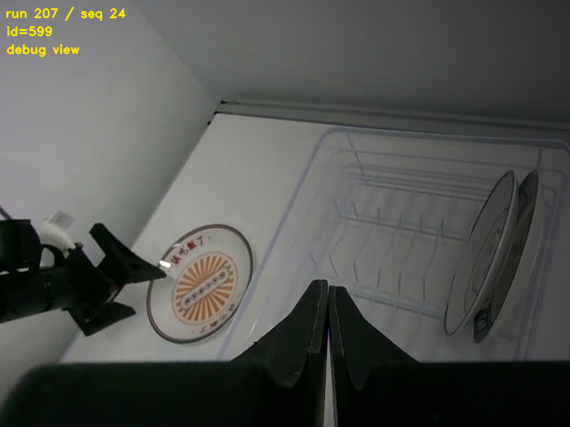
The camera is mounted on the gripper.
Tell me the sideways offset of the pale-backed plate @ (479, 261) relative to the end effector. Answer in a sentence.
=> The arm's lateral step to align the jaws with the pale-backed plate @ (479, 261) is 16.0 cm to the right.
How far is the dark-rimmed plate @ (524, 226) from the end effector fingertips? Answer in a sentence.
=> Measured from the fingertips, the dark-rimmed plate @ (524, 226) is 25.8 cm away.
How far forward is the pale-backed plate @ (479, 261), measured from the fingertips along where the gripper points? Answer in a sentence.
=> The pale-backed plate @ (479, 261) lies ahead of the gripper tips, along the gripper axis, by 18.1 cm.
